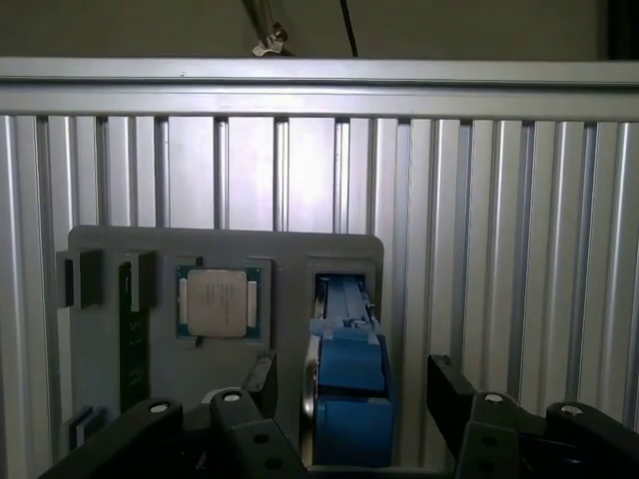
How much deeper does the point at (430, 112) sit in the image than the point at (505, 403) in cm? A rough figure will do. Leave out the unit.
15
How much deeper does the point at (85, 22) sit in the image than the point at (533, 250) in cm? A rough figure will do. Leave out the unit.
66
distance camera the point at (62, 300)
Give it in cm. A rough figure will do. Leave out the unit.
23
In this picture, how far from the camera is the point at (581, 314) in cm? A rough figure will do. Leave out the unit.
26
How long would a straight line from the point at (85, 22) to the point at (414, 239) be in cm? A rough figure will do. Leave out the unit.
103
What's the camera's distance to the point at (414, 239) in cm? A rough figure will do. Leave out the unit.
26
